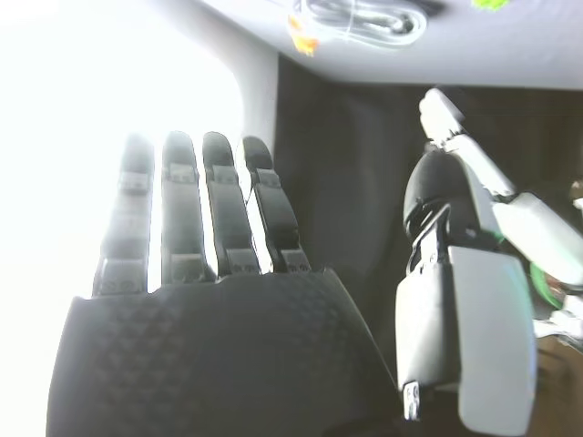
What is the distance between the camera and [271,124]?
60.9cm

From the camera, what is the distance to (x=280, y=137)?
2.072 feet

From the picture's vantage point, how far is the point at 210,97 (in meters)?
0.517

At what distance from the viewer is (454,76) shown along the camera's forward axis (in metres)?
0.559
